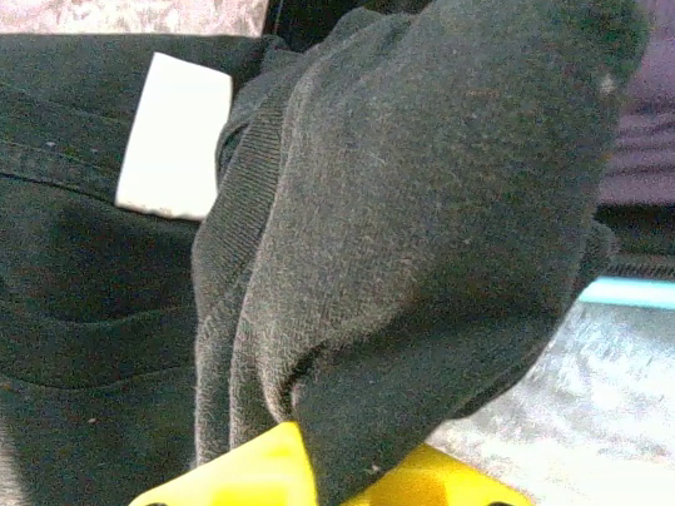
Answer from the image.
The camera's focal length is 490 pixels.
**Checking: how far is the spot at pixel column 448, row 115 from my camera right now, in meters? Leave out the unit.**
0.064

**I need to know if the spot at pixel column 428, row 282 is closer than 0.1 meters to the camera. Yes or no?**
Yes.

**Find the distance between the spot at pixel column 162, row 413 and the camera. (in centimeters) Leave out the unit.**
16.3

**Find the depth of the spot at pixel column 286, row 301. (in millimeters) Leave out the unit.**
83

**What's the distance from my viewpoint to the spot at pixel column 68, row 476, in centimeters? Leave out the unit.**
14.8

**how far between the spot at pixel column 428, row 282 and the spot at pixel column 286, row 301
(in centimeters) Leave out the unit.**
2.8

